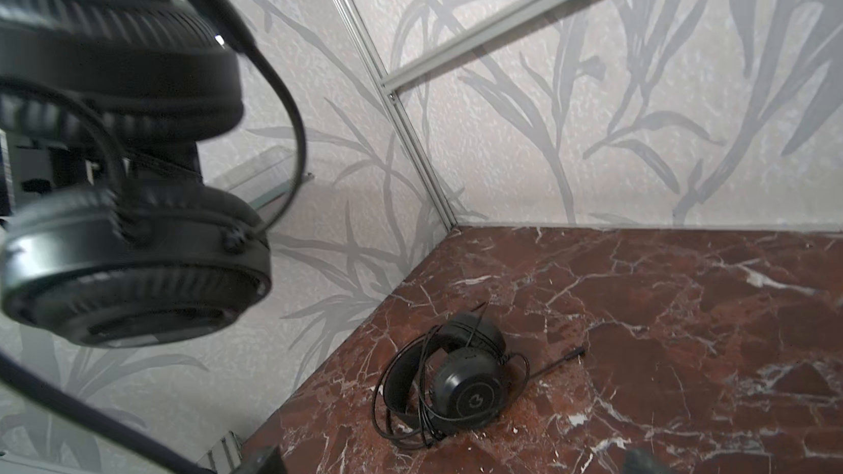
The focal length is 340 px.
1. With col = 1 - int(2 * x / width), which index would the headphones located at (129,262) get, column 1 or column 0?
column 1
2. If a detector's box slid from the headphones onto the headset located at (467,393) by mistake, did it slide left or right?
right
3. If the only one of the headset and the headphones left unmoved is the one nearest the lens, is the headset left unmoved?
no
